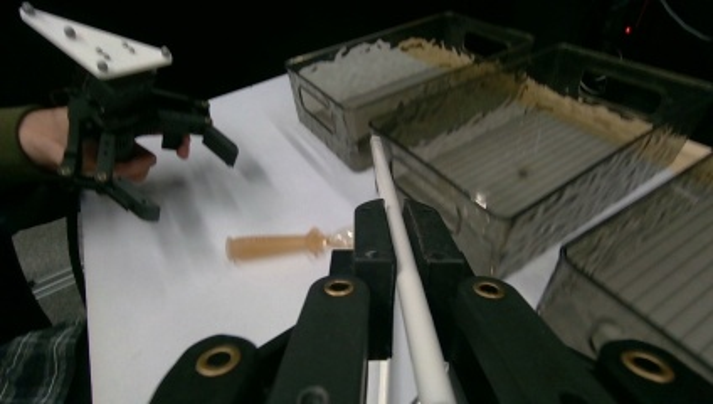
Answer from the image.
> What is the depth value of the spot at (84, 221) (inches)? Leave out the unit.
15.0
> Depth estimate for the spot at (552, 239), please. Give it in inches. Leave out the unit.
11.2
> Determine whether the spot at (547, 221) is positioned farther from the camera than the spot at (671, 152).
Nope
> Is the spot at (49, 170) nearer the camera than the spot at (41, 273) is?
Yep
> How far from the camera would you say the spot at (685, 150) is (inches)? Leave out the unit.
13.7
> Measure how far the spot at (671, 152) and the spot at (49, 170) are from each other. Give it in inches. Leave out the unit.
22.3
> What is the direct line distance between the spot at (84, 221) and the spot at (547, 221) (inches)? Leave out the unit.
17.2
